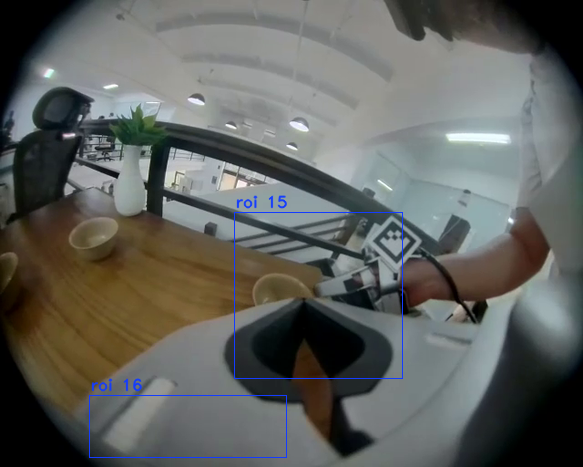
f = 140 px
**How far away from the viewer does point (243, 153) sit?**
0.37 metres

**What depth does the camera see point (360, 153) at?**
2.84 metres

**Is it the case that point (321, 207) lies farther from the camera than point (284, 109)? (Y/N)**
N

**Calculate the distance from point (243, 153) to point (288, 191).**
1.69 metres

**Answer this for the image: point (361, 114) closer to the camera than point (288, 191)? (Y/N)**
N

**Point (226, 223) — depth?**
2.02 metres

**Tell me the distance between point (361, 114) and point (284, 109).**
3.31 metres

